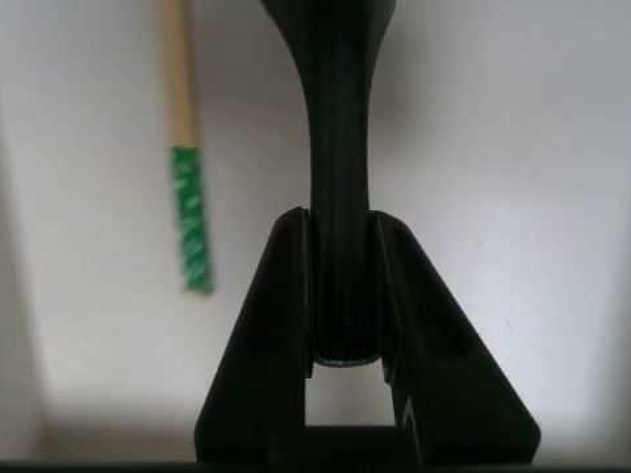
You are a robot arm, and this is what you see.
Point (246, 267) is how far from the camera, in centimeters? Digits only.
23.0
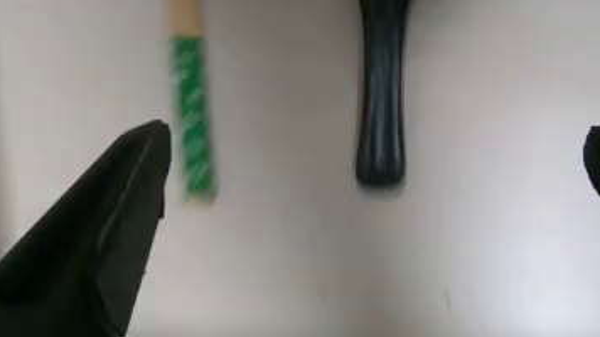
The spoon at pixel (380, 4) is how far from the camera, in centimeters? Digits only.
22.7
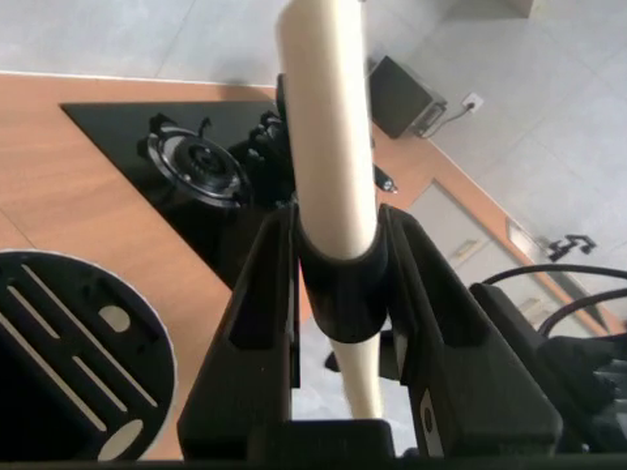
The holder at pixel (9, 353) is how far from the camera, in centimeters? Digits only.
18.9
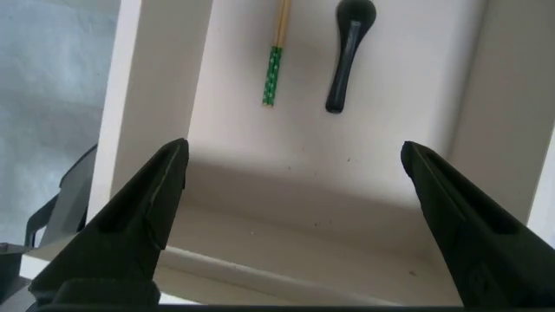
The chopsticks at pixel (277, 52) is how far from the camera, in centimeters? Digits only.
36.7
